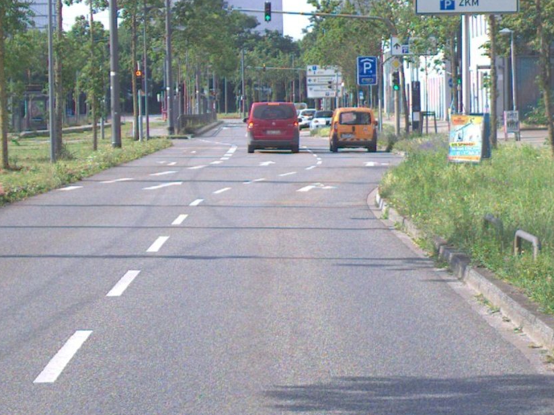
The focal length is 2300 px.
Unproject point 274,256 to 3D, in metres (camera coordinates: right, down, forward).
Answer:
(-0.03, 0.52, 24.83)

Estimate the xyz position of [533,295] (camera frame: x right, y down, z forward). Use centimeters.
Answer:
(197, 67, 1767)

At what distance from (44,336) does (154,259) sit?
8.07 meters

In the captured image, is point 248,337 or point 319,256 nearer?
point 248,337

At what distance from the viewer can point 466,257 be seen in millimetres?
22540

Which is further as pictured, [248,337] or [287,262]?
[287,262]

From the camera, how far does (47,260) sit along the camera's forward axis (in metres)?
23.6

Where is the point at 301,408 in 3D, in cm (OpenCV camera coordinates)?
(13, 105, 1215)

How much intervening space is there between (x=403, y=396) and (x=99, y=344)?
10.6ft

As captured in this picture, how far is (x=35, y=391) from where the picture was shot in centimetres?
1269

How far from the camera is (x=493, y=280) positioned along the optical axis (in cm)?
1990

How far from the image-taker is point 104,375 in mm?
13552

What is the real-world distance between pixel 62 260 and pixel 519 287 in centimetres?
665

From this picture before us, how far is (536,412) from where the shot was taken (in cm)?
1186

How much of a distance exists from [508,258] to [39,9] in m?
31.0

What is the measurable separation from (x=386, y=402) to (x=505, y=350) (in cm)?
272

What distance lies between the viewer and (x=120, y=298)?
740 inches

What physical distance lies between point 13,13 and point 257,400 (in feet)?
125

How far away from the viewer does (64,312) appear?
17614mm

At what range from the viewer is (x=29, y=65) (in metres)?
50.0
